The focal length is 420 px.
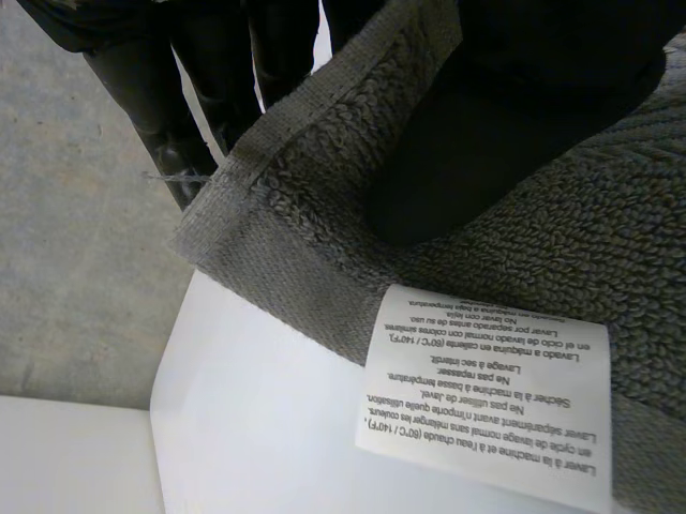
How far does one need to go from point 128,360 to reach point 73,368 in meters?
0.060

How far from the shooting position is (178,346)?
1.635 feet

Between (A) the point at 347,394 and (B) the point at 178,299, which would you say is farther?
(B) the point at 178,299

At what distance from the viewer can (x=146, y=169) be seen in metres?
0.494

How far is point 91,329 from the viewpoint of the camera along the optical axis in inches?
20.05

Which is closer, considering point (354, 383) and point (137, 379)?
point (354, 383)

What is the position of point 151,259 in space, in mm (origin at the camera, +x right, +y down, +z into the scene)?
(-239, -1, 522)

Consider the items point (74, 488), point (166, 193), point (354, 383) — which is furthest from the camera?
point (166, 193)

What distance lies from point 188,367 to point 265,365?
19.3cm

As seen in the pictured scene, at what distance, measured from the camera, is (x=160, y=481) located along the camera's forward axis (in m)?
0.424

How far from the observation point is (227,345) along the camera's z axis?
35.4 cm

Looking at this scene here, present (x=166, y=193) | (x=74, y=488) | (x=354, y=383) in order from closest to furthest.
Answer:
(x=354, y=383) < (x=74, y=488) < (x=166, y=193)

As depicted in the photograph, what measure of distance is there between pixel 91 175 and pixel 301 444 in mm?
411

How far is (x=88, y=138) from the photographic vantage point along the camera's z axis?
46.0 centimetres

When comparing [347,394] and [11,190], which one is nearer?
[347,394]

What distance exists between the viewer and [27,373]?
19.22 inches

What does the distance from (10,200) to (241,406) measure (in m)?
0.359

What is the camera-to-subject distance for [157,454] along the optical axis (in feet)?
1.488

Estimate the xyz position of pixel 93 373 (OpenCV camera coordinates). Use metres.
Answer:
(-0.313, 0.141, 0.522)

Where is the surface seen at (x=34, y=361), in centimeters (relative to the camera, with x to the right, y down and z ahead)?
(-36.3, 11.9, 48.9)

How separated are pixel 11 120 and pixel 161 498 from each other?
40.9cm

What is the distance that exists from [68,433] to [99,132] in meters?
0.329

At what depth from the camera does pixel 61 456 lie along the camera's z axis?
413mm
